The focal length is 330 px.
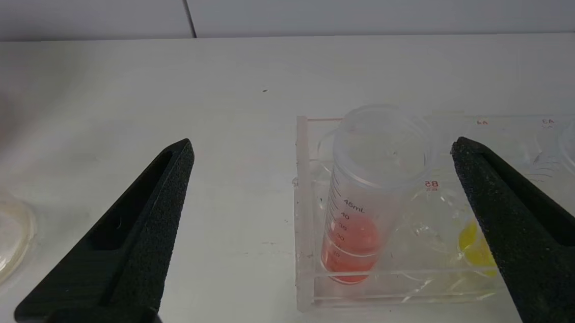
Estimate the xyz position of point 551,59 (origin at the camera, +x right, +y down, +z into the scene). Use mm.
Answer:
(260, -100, 310)

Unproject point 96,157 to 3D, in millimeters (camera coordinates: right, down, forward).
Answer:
(-147, -3, 257)

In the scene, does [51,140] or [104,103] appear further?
[104,103]

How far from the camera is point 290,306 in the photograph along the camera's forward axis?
192mm

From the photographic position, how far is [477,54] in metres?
0.316

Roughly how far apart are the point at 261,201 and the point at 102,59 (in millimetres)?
224

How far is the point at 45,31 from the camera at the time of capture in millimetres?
332

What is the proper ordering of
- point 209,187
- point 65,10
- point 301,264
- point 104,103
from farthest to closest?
1. point 65,10
2. point 104,103
3. point 209,187
4. point 301,264

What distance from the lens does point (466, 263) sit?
200mm

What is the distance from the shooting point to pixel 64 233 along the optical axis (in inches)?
8.76

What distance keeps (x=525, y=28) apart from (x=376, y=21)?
159 millimetres

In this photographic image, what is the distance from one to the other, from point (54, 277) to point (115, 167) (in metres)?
0.202

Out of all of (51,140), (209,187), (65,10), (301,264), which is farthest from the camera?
(65,10)

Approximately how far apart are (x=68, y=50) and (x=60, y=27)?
2.3cm

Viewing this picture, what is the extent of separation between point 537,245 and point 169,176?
0.097 metres

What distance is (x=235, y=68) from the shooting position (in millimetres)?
311

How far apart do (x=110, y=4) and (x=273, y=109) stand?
18.8 cm

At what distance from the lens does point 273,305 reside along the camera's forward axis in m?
0.193

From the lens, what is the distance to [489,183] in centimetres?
9.5

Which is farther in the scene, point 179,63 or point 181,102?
point 179,63

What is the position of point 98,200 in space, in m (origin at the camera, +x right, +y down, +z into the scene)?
(-0.134, 0.027, 0.236)

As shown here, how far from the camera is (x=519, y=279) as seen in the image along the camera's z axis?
0.263 ft

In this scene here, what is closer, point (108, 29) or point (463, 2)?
point (463, 2)
